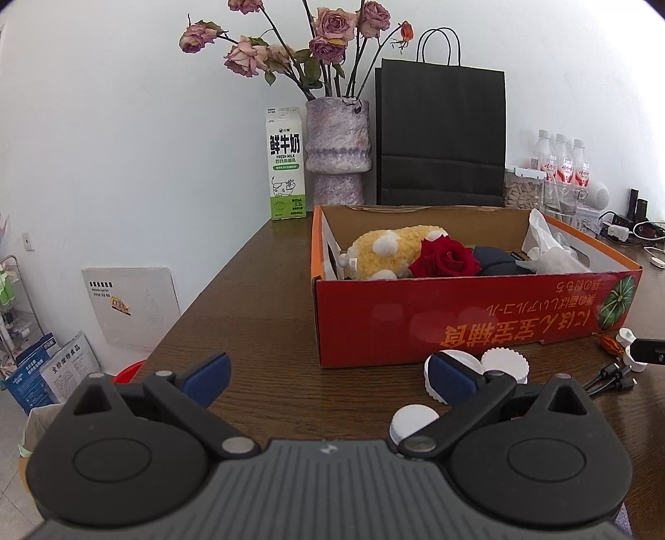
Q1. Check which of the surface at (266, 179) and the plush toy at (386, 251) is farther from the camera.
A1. surface at (266, 179)

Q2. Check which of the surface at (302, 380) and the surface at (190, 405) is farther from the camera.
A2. surface at (302, 380)

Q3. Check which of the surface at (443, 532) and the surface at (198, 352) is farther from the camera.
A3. surface at (198, 352)

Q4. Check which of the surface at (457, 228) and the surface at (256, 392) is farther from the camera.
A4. surface at (457, 228)

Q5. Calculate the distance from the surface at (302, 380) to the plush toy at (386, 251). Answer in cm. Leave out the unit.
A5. 12.6

